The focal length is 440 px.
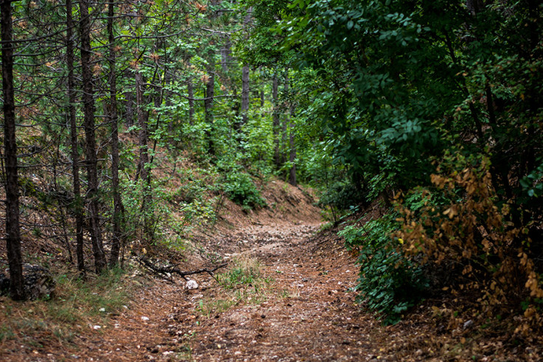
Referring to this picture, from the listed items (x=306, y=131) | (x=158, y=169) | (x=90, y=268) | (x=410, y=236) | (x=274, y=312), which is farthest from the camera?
(x=158, y=169)

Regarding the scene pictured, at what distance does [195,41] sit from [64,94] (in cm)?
402

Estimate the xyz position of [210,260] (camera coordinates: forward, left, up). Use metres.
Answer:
(11.53, 1.62, -2.11)

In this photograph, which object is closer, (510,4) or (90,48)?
(510,4)

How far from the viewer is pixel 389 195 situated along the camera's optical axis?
9739 mm

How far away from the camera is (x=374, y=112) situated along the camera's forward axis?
5557mm

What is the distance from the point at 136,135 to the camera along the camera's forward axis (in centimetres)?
1540

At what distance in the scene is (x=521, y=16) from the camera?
17.6ft

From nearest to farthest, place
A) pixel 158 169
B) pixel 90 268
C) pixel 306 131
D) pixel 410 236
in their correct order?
1. pixel 410 236
2. pixel 90 268
3. pixel 306 131
4. pixel 158 169

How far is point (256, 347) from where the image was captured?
5.80 metres

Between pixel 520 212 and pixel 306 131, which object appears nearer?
pixel 520 212

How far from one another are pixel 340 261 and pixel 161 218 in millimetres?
4419

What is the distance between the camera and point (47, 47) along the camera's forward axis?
24.5 ft

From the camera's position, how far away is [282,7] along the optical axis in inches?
376

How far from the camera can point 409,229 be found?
4949mm

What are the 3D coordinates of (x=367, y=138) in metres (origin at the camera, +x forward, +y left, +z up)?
(5.66, -1.21, 0.54)

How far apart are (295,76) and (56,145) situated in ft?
19.6

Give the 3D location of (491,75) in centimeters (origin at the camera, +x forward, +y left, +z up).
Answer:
(481, -234, 113)

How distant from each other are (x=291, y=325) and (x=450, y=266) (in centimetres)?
240

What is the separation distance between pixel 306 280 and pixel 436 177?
513cm

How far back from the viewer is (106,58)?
27.2 ft

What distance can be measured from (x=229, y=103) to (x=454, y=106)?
11.8 meters

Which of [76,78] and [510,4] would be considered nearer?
[510,4]
